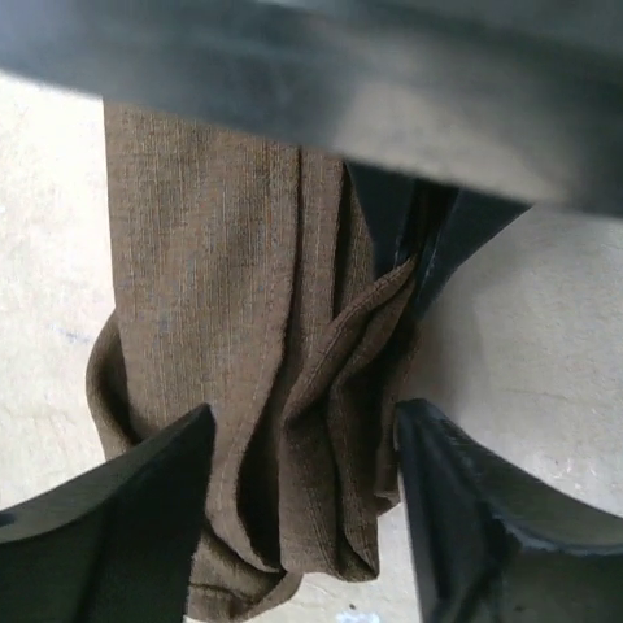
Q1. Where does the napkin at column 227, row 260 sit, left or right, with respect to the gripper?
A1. left

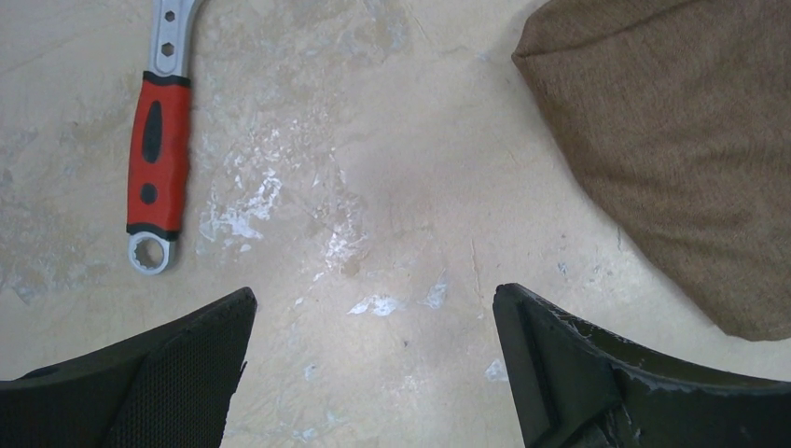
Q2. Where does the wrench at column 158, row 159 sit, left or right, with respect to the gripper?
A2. left

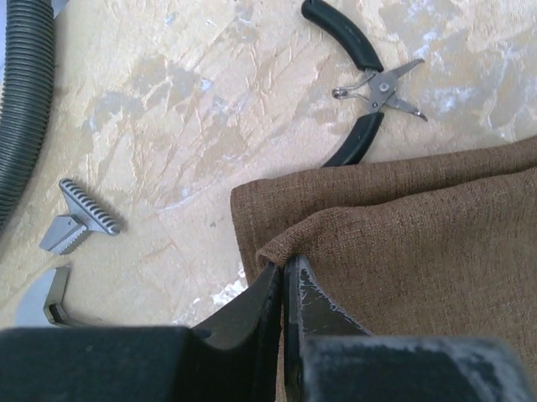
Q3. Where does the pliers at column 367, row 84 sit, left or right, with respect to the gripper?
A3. right

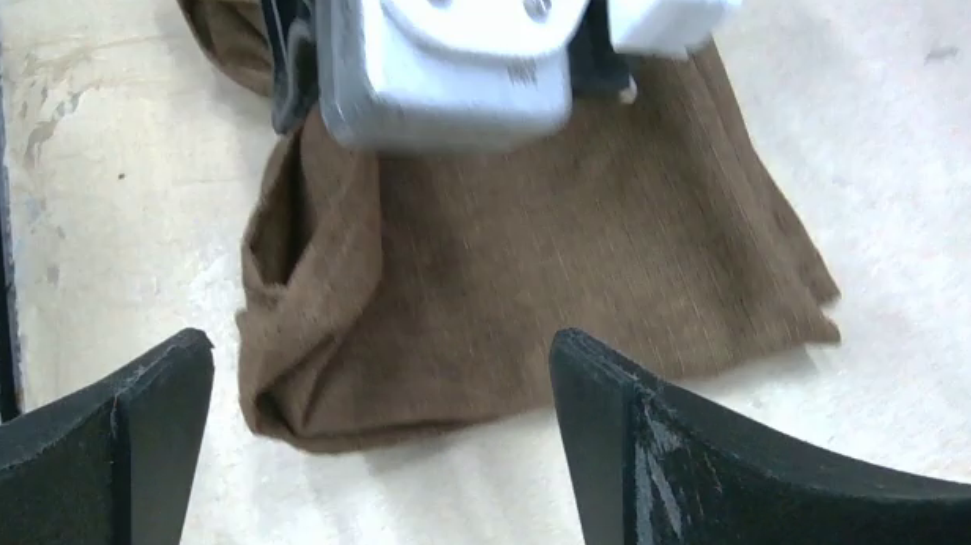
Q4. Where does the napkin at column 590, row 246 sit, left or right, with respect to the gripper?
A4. right

